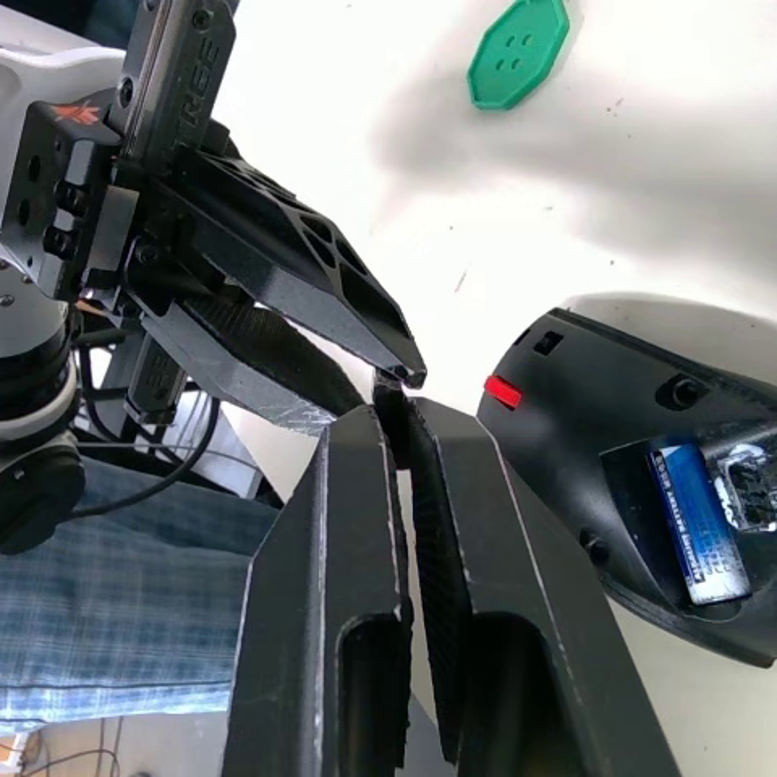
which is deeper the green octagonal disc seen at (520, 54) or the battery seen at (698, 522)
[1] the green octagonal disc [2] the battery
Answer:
[1] the green octagonal disc
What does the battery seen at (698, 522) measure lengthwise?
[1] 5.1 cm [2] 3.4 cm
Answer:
[2] 3.4 cm
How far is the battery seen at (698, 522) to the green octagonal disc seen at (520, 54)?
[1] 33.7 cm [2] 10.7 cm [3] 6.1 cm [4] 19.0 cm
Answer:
[4] 19.0 cm
